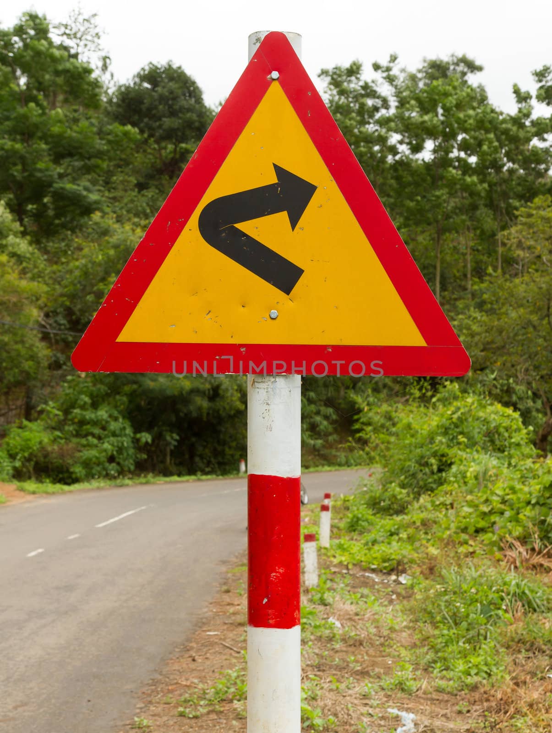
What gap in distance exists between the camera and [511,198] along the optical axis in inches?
1300

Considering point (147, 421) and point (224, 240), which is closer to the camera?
point (224, 240)

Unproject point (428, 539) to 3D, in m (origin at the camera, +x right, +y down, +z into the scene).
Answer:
(1.71, 1.94, 8.06)

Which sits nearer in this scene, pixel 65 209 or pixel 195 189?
pixel 195 189

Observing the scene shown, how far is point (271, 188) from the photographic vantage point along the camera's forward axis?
1.81 metres

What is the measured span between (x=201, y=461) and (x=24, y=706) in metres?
23.6

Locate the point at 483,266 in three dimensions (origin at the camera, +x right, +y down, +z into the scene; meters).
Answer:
(10.31, -4.99, 35.81)

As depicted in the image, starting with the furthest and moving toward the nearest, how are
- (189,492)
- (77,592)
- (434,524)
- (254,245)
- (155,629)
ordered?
(189,492)
(434,524)
(77,592)
(155,629)
(254,245)

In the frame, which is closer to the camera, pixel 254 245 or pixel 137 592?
pixel 254 245

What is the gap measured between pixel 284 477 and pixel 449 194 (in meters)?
32.3

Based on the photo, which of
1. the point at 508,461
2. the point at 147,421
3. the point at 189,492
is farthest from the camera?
the point at 147,421

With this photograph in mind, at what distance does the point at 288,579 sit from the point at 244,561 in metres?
7.69

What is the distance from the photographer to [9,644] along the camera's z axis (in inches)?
217

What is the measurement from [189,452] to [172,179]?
46.1 ft

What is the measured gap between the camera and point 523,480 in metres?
8.18

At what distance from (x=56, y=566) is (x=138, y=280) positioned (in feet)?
24.9

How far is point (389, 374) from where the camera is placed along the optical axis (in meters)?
1.77

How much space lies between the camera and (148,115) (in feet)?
115

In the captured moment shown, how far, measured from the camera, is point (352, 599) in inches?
237

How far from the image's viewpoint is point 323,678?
4180mm

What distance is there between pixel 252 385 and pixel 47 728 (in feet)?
10.5

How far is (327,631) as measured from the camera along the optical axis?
5.12m

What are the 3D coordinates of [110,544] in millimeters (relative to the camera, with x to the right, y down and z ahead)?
(-2354, 2532, 10203)
